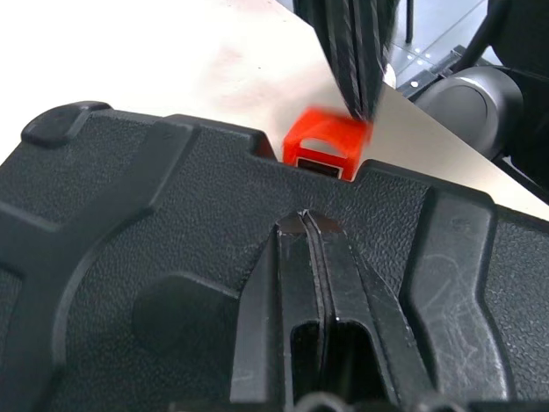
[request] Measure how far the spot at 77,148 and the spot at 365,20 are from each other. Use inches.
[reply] 4.5
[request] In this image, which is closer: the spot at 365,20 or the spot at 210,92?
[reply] spot at 365,20
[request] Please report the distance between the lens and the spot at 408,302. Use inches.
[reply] 3.4
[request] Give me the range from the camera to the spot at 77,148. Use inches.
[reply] 5.3
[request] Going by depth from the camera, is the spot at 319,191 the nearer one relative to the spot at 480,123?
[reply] yes
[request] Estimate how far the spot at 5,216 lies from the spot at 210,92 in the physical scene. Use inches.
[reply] 5.8
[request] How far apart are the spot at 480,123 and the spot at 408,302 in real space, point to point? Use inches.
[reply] 10.9
